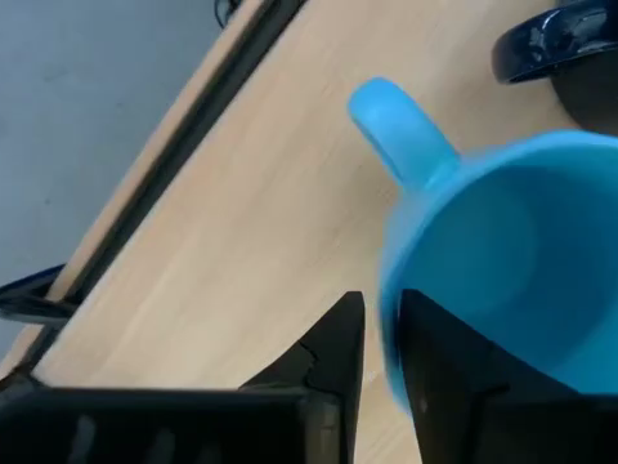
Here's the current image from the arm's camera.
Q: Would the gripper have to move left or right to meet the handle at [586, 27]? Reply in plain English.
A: The side of the gripper that the handle at [586, 27] is on is the right.
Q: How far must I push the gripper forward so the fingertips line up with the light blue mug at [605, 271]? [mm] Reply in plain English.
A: The approach-axis offset between the TCP and the light blue mug at [605, 271] is 27 mm.
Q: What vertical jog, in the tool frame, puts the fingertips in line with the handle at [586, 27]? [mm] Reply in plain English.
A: The up/down move of the end effector in its own frame that lines it up with the handle at [586, 27] is 71 mm up.
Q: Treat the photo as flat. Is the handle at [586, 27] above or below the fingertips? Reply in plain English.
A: The handle at [586, 27] appears above the fingertips in the photo.
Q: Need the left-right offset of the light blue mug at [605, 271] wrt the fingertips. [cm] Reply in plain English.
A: The lateral shift required before the jaws line up with the light blue mug at [605, 271] is 7.5 cm to the right.
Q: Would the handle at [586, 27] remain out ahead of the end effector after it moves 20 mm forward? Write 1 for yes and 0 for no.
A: 1
